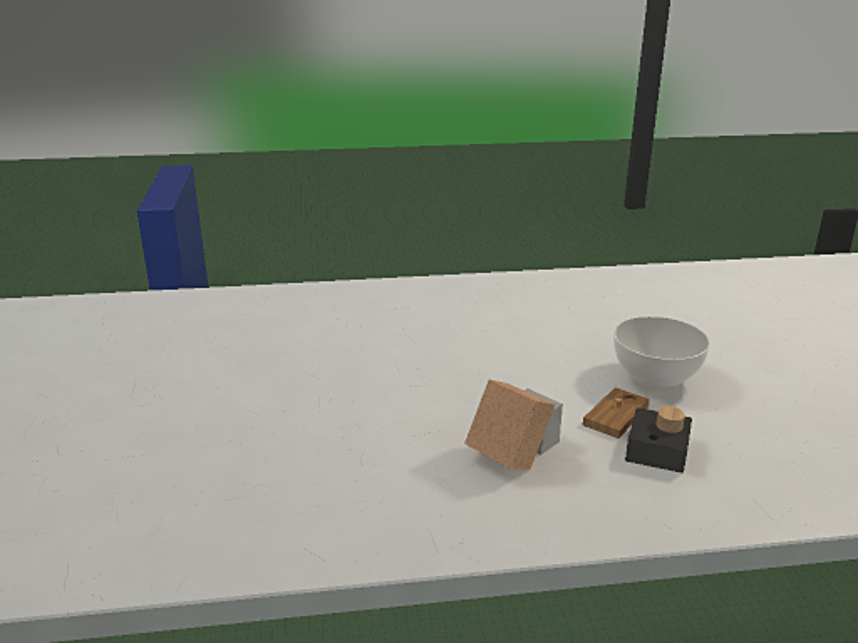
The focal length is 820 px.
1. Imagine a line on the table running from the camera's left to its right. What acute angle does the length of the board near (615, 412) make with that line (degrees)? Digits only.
53
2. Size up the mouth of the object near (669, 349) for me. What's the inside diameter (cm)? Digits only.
11
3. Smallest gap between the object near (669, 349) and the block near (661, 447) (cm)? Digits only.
6
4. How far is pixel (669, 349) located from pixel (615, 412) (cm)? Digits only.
16
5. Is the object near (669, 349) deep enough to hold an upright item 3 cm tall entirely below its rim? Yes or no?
Yes
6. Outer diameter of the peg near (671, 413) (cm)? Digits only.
3
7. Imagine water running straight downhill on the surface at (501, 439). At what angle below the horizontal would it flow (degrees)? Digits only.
60
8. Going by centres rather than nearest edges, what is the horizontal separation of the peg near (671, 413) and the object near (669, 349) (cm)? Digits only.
14
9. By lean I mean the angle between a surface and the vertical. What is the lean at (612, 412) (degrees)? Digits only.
87
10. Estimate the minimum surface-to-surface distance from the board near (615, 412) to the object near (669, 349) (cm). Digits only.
2
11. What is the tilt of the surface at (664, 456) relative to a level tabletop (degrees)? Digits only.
89
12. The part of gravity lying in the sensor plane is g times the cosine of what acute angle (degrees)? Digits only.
26
